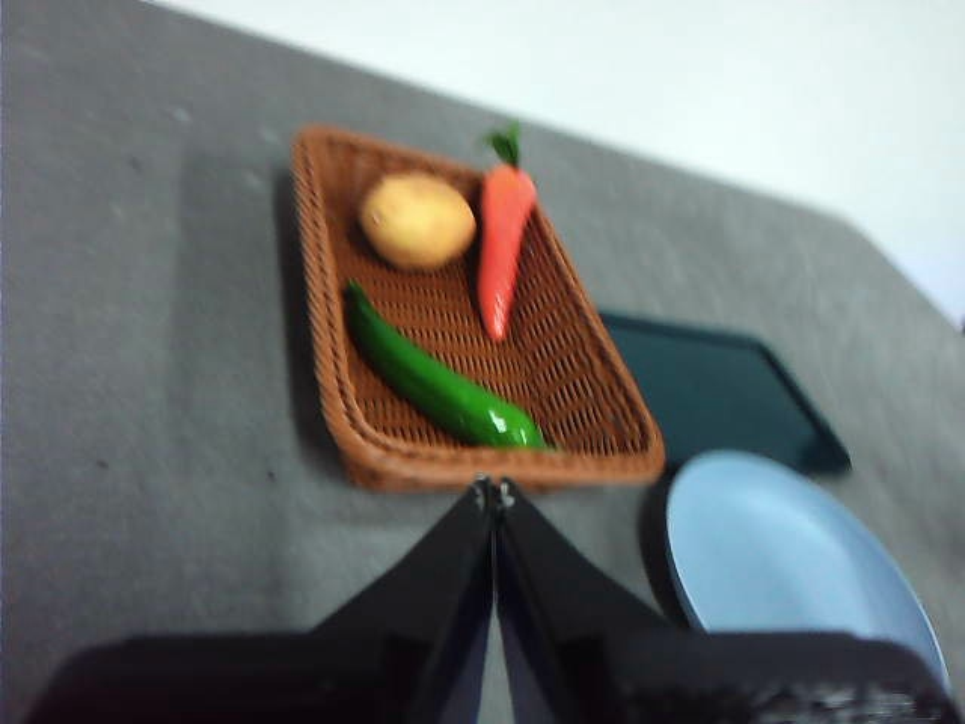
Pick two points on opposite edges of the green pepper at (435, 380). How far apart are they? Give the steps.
Actual size ≈ 3.1 cm
Edge pixels: (414, 408), (447, 365)
Size in the image = √((447 − 414)² + (408 − 365)²) = 54 px
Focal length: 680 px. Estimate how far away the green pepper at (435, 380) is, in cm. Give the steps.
Depth = focal length × actual size ÷ size in the image = 680 × 3.1 ÷ 54 = 39.0 cm
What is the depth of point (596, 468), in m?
0.347
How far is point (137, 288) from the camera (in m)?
0.385
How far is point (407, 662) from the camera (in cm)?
6.4
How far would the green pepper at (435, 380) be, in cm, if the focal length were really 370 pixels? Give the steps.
Depth = focal length × actual size ÷ size in the image = 370 × 3.1 ÷ 54 = 21.2 cm
